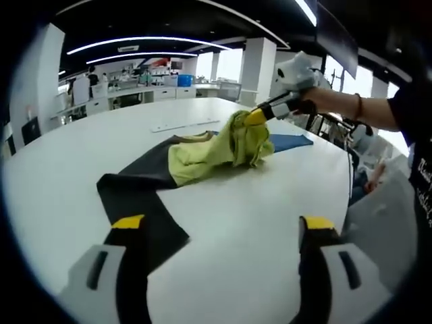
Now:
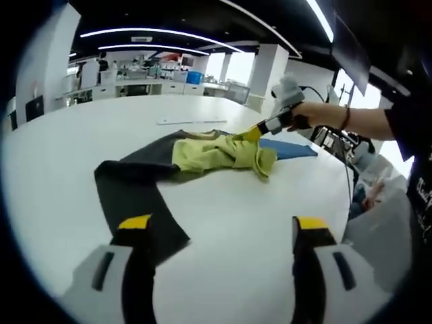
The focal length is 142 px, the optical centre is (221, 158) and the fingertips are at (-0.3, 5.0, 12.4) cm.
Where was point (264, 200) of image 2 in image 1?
[263, 196]
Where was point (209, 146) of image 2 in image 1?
[203, 148]
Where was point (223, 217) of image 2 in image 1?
[222, 215]
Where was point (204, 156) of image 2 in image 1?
[199, 159]
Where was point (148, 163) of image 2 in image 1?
[146, 172]
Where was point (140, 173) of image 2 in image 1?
[139, 183]
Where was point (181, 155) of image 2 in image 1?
[176, 160]
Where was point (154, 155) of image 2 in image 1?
[151, 163]
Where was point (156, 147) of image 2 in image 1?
[153, 155]
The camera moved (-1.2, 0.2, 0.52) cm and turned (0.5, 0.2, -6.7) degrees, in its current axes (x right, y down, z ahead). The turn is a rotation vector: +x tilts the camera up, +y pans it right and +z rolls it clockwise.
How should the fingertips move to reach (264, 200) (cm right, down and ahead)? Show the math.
Same point in image 1: (263, 196)
Lens distortion: small
With the camera's turn undone = (263, 196) rotated by (-0.5, -0.2, 6.7) degrees = (258, 202)
Parallax in x = 258 - 264 = -6 px, too small to triangulate
Depth ≈ 24.9 cm
Right of the camera ≈ 7.9 cm
Down from the camera ≈ 7.8 cm
From the fingertips = (right, down, depth) - fingertips = (7.9, 7.8, 24.9) - (-0.3, 5.0, 12.4) = (8.2, 2.8, 12.5) cm
Is that point where the fingertips would close? no
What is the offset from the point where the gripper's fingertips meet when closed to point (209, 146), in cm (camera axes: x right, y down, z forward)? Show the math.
Same point in image 1: (203, 148)
Lens distortion: small
With the camera's turn undone = (203, 148) rotated by (-0.5, -0.2, 6.7) degrees = (204, 147)
Parallax in x = 204 - 209 = -5 px, too small to triangulate
Depth ≈ 30.0 cm
Right of the camera = (x - centre x) * depth / focal length = (209 - 221) * 30.0 / 142 = -2.5 cm
Down from the camera = (y - centre y) * depth / focal length = (146 - 158) * 30.0 / 142 = -2.5 cm
From the fingertips = (right, down, depth) - fingertips = (-2.5, -2.5, 30.0) - (-0.3, 5.0, 12.4) = (-2.2, -7.5, 17.6) cm
Is that point where the fingertips would close? no
